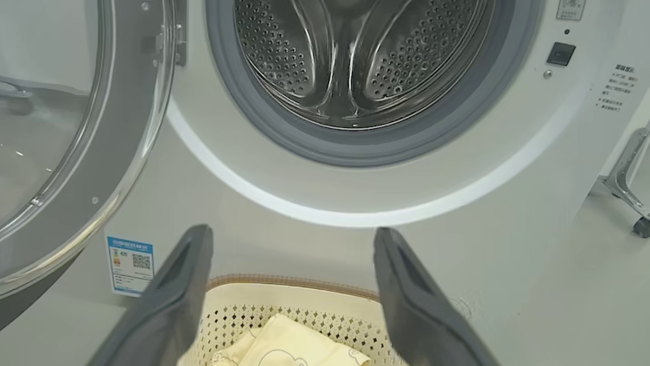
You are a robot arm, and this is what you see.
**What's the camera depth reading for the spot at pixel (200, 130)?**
About 47.5 centimetres

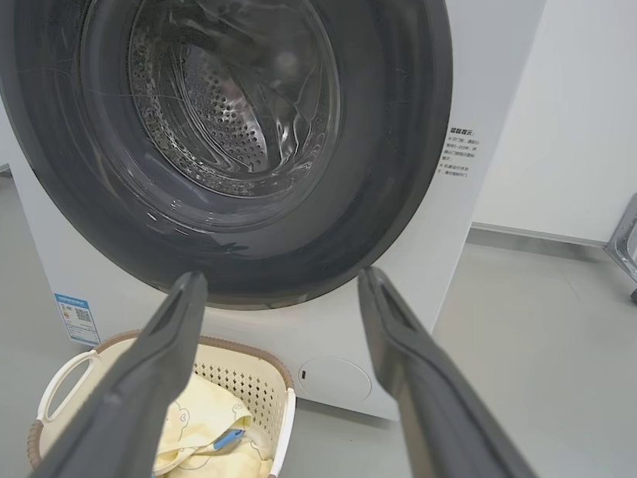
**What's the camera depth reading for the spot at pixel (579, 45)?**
About 88.1 centimetres

